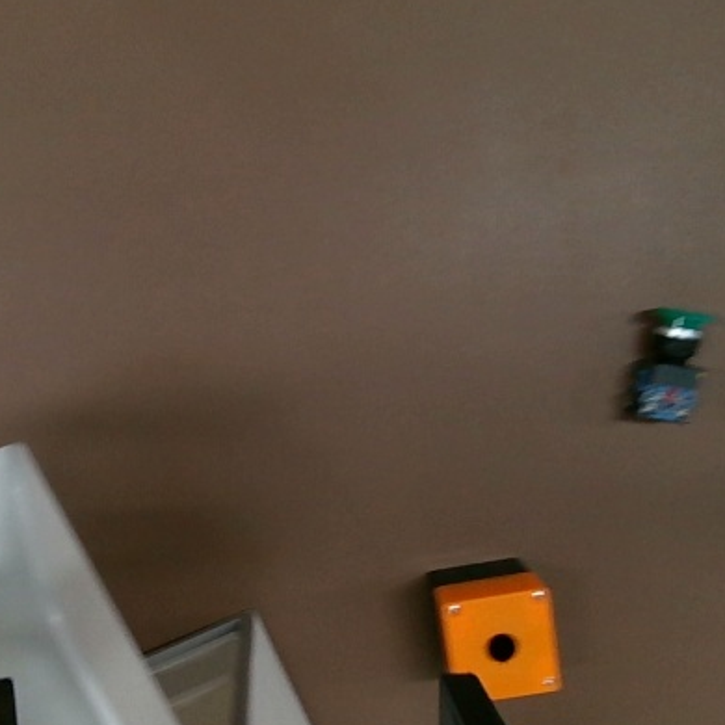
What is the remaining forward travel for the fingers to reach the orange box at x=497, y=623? roughly 32.0 cm
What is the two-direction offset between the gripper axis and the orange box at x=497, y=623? right 16.7 cm / down 11.5 cm
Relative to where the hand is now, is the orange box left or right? right
